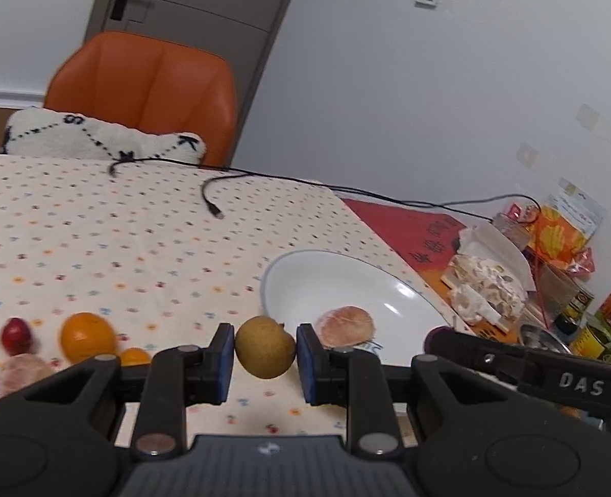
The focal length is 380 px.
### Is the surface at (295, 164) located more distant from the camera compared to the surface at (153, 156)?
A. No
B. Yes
B

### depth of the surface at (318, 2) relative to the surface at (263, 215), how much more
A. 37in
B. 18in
A

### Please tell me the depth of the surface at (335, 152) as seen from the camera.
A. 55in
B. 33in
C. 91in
A

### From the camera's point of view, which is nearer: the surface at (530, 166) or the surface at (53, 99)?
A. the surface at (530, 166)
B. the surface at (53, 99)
B

